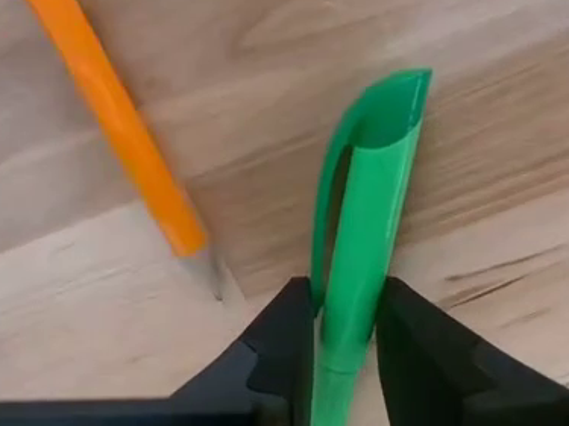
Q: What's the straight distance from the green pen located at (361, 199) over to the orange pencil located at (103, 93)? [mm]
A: The 3D distance between the green pen located at (361, 199) and the orange pencil located at (103, 93) comes to 52 millimeters.
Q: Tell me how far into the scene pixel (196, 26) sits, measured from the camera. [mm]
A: The camera is separated from pixel (196, 26) by 91 millimeters.
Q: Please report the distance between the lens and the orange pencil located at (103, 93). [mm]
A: From the lens, the orange pencil located at (103, 93) is about 91 millimeters away.
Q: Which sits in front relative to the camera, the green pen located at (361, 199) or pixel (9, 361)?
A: Depth-wise, of the green pen located at (361, 199) and pixel (9, 361), the nearer is the green pen located at (361, 199).
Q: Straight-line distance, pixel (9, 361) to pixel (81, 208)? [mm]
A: Straight-line distance, pixel (9, 361) to pixel (81, 208): 50 millimeters.
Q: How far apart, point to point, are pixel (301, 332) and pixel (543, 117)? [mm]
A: The estimated distance from pixel (543, 117) to pixel (301, 332) is 66 millimeters.
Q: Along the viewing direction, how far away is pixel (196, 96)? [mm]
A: Along the camera's viewing axis, pixel (196, 96) is 97 millimeters out.
